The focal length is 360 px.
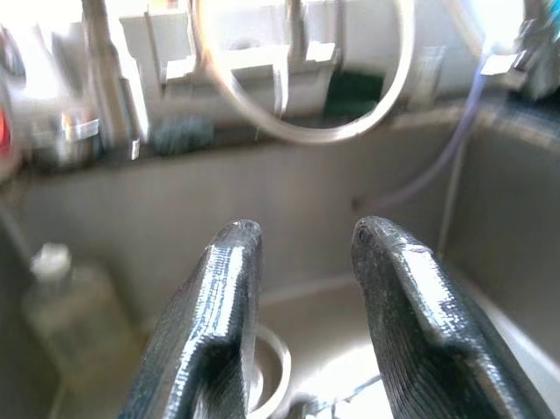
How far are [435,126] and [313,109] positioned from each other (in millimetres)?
150

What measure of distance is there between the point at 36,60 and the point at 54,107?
45mm

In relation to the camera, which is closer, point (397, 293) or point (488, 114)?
point (397, 293)

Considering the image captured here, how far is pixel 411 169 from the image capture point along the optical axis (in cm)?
44.1

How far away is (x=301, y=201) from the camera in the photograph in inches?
16.64

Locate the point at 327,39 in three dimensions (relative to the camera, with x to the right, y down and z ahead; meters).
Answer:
(0.051, -0.182, 0.370)

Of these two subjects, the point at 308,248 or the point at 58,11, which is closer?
the point at 58,11

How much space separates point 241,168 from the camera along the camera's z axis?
0.39 metres

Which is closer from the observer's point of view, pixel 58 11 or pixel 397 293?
pixel 397 293

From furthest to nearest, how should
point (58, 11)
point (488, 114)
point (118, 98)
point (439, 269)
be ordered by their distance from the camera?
point (488, 114)
point (58, 11)
point (118, 98)
point (439, 269)

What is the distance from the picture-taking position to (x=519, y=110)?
38.9 centimetres

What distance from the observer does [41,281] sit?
337 millimetres

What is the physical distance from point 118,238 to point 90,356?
0.13m

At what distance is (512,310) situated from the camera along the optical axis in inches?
16.11

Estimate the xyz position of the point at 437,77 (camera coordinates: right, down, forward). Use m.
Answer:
(0.192, -0.161, 0.420)

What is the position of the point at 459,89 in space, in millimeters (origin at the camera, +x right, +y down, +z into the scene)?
(230, -155, 441)

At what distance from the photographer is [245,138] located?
37.6 cm

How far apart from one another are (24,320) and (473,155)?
52.6 centimetres

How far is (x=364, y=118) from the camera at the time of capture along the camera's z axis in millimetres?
398

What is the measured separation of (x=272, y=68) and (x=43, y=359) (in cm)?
38.0

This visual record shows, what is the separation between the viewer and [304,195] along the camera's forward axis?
420mm

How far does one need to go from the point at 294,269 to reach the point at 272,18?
0.985 ft

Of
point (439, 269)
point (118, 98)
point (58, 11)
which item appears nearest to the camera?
point (439, 269)
